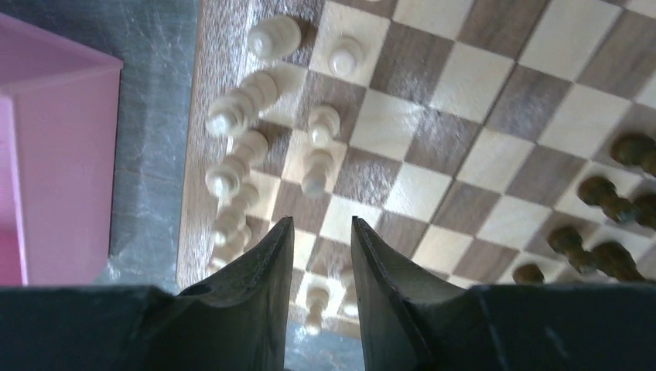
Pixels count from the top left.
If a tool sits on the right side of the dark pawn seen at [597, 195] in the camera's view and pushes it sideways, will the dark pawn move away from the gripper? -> no
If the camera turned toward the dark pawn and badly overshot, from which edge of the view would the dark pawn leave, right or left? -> left
